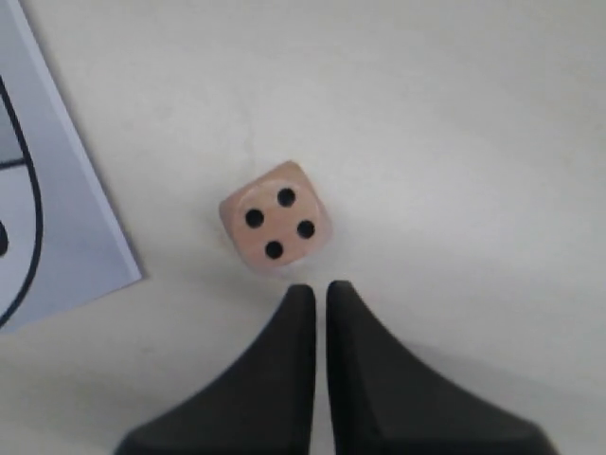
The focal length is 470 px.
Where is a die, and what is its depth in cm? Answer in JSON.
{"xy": [276, 227], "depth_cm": 14.0}
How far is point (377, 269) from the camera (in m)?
0.17
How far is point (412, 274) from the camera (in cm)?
17.3
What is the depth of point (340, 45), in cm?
16.5
